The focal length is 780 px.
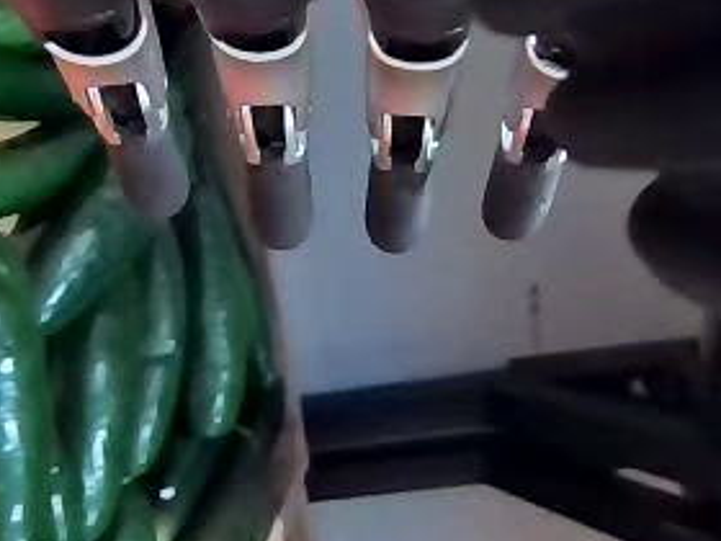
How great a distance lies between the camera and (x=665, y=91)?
5.9 centimetres

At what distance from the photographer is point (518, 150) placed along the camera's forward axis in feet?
0.489

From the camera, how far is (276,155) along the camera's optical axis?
0.171 meters

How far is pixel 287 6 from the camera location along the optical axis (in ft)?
0.428

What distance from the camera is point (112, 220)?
0.387 metres

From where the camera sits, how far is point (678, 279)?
0.068 meters

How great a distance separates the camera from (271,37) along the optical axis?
14.2cm

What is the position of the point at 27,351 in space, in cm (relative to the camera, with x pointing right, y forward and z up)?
(-12.9, 31.6, -3.3)

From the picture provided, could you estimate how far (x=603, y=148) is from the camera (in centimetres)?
6.9

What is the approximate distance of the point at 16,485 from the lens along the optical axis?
0.302 meters
